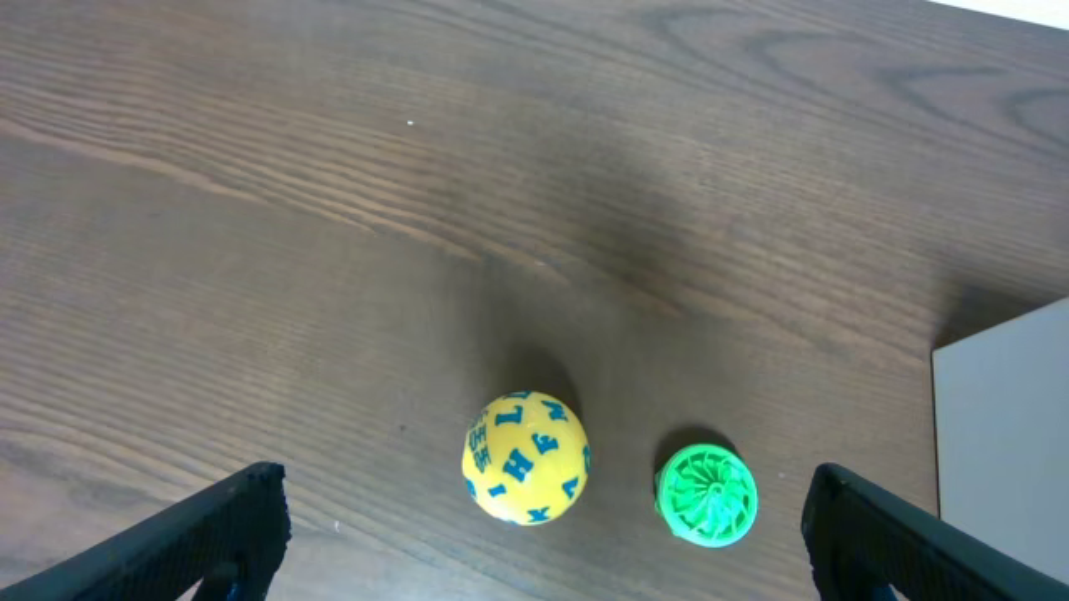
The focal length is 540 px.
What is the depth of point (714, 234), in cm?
37.2
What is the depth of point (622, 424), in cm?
32.2
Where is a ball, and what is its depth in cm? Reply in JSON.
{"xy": [525, 464], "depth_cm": 25.0}
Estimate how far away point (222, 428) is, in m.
0.313
